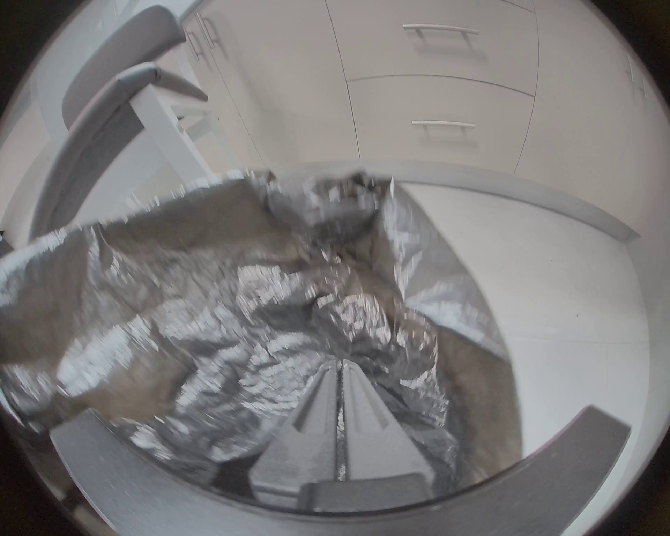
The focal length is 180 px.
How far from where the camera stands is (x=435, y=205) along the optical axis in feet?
1.569

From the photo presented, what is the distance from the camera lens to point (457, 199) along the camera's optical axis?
472 millimetres

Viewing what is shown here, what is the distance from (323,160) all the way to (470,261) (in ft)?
1.711

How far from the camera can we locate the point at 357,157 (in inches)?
19.53

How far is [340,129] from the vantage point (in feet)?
1.427

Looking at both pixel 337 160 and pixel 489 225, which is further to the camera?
pixel 337 160

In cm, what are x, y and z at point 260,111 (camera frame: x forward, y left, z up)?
(43.1, 23.2, 49.0)

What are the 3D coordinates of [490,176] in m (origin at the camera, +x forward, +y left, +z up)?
(0.394, -0.460, 0.272)

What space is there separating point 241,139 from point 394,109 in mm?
540

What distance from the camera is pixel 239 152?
59.3 cm

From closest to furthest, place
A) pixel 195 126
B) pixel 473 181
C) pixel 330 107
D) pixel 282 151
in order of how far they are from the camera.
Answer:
pixel 195 126 → pixel 330 107 → pixel 473 181 → pixel 282 151

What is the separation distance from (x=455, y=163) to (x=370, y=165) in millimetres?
259

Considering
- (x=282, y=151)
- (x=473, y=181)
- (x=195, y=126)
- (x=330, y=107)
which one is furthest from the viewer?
(x=282, y=151)

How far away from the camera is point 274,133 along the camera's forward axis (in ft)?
1.615

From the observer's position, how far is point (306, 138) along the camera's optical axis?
487 mm

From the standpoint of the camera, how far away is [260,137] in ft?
1.694

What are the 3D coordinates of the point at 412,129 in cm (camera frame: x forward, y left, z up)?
(36.9, -19.7, 35.3)

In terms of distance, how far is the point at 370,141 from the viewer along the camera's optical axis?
17.25 inches

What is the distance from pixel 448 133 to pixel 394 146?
0.489ft

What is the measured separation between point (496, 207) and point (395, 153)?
1.158 feet

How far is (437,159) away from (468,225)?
20.1cm

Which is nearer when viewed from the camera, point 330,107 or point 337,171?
point 330,107

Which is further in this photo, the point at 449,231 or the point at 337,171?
the point at 337,171
